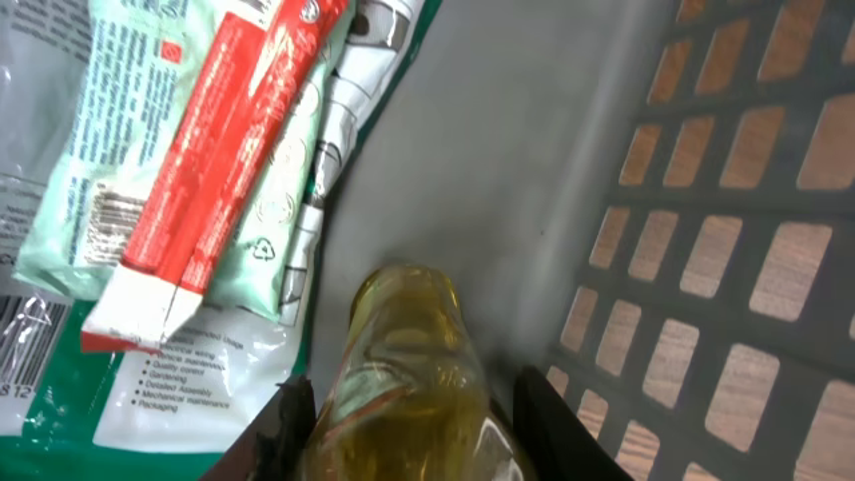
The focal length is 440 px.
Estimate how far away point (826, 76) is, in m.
0.121
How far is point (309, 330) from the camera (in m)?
0.181
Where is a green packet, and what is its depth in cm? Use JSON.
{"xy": [152, 39], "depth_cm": 12.9}
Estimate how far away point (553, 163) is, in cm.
19.7
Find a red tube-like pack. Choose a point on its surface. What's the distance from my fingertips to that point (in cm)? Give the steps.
Where the fingertips would meet: at (425, 394), depth ≈ 9.5 cm
Red tube-like pack: at (259, 60), depth ≈ 13.3 cm
Ahead = object depth − fingertip depth = 13.3 − 9.5 = 3.8 cm
Right of the fingertips ≈ -5.1 cm
Down from the fingertips ≈ -8.9 cm
Straight-line distance = √(ahead² + right² + down²) = √(3.8² + (-5.1)² + (-8.9)²) = 10.9 cm
